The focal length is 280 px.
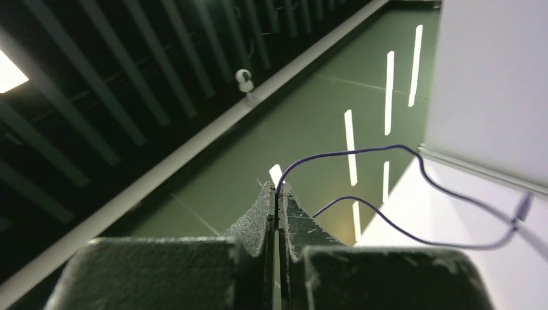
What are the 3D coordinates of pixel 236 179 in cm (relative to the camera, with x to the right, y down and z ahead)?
(-18.6, 11.1, 124.6)

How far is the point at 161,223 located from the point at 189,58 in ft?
2.41

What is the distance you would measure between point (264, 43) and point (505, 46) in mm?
1132

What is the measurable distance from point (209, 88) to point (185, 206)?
58.6cm

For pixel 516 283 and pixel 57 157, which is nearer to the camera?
pixel 516 283

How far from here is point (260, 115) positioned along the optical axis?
1502 millimetres

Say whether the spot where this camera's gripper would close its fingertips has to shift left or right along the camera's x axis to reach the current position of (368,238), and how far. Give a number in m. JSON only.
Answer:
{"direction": "right", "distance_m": 0.261}

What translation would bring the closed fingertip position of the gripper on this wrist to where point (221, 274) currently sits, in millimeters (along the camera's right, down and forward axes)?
(-7, -6, -117)

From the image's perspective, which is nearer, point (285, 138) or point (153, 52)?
point (153, 52)

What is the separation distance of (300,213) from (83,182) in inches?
51.31

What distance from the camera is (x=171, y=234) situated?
1.12 m

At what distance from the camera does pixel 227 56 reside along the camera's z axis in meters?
1.38

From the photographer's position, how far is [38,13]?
850 mm

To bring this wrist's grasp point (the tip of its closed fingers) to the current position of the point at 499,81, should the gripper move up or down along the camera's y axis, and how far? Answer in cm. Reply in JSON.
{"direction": "up", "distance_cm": 19.8}

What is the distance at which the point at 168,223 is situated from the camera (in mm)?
1159

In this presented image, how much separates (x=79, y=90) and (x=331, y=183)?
100.4 cm

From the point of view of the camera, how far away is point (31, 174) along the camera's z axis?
1.00 metres

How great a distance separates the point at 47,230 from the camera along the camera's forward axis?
1085 millimetres

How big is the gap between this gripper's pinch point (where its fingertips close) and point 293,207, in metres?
0.04

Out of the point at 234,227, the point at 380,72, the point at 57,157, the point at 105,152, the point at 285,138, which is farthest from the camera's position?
the point at 380,72

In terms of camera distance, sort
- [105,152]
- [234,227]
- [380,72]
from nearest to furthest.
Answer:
[234,227] → [105,152] → [380,72]

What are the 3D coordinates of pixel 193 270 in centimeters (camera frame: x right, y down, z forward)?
(-1.0, 1.3, 3.2)

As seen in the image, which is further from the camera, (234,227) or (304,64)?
(304,64)

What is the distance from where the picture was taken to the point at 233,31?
4.454ft

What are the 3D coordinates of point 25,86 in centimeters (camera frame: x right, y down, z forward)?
(-82.4, -22.2, 89.9)

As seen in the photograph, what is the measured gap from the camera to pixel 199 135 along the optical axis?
1397mm

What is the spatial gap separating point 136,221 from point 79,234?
0.21 meters
